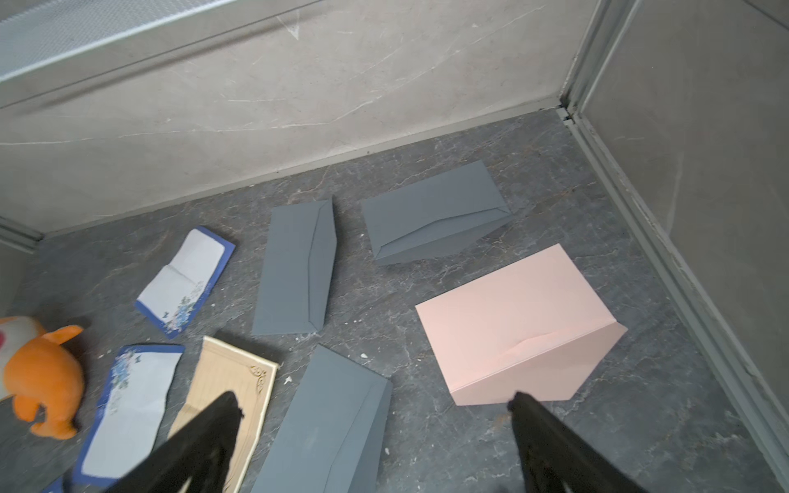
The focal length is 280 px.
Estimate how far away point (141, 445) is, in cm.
38.7
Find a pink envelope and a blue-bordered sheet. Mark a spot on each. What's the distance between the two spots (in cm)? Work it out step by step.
Pink envelope: at (522, 331), depth ≈ 35.6 cm
Blue-bordered sheet: at (130, 413), depth ≈ 40.8 cm
Offset in the image plane ≈ 56.8 cm
Depth offset = 40.8 - 35.6 = 5.2 cm
Straight-line distance = sqrt(offset in the image plane^2 + depth offset^2) = sqrt(56.8^2 + 5.2^2) = 57.0 cm
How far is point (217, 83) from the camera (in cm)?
42.4
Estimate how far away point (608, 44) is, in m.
0.433
